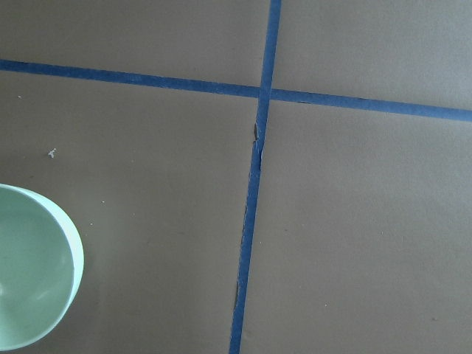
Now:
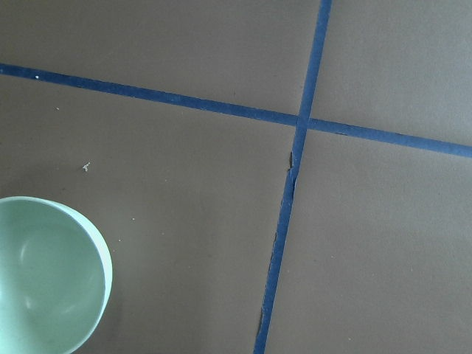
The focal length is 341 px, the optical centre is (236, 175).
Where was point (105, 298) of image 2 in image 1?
[76, 279]
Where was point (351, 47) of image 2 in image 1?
[307, 14]
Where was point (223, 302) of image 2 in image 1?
[198, 278]
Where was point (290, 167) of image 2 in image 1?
[255, 139]
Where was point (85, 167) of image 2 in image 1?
[51, 153]
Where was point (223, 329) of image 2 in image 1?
[200, 304]
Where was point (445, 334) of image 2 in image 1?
[419, 294]
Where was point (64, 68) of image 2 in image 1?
[23, 56]
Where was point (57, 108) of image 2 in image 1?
[19, 96]
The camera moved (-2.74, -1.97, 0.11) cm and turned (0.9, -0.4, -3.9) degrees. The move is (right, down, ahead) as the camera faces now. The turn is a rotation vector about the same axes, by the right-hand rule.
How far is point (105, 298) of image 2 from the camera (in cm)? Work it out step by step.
Same point in image 1: (76, 279)
Lens distortion: small
Without the rotation = (76, 279) rotated by (-0.9, 0.4, 3.9) degrees = (71, 273)
Disparity in x = 71 - 105 = -34 px
Pixels from centre = 71 - 236 = -165 px
Depth = (focal length * move right - pixels from centre * move ahead) / disparity = (341 * (-2.74) - (-165) * 0.11) / (-34) = (-934.34 - (-18.15)) / (-34) = -916.19 / (-34) = 26.9 cm
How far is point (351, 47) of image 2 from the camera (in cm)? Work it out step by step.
Same point in image 1: (307, 14)
Lens distortion: small
Without the rotation = (307, 14) rotated by (-0.9, 0.4, 3.9) degrees = (320, 25)
Disparity in x = 320 - 351 = -31 px
Pixels from centre = 320 - 236 = 84 px
Depth = (focal length * move right - pixels from centre * move ahead) / disparity = (341 * (-2.74) - 84 * 0.11) / (-31) = (-934.34 - 9.24) / (-31) = -943.58 / (-31) = 30.4 cm
